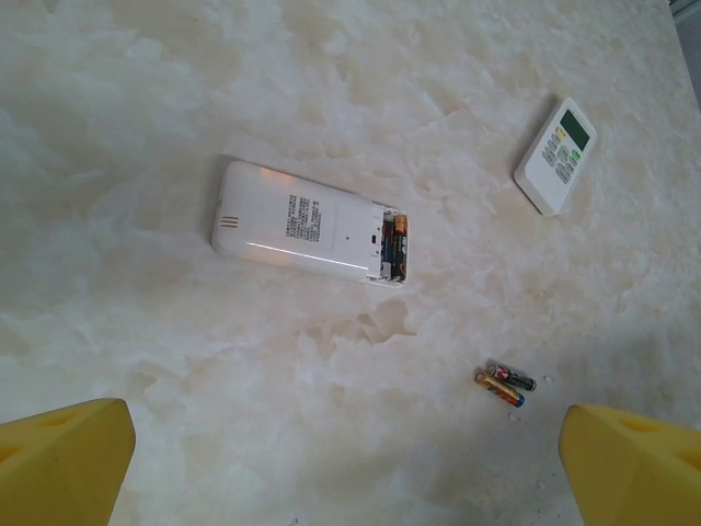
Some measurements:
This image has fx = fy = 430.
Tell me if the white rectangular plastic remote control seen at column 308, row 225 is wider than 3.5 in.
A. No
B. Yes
A. No
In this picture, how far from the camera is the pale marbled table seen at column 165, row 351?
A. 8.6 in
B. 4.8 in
A. 8.6 in
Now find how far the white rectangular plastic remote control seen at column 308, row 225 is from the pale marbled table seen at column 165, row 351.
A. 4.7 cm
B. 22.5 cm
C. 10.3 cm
C. 10.3 cm
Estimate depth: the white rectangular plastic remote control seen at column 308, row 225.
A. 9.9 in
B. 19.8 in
A. 9.9 in
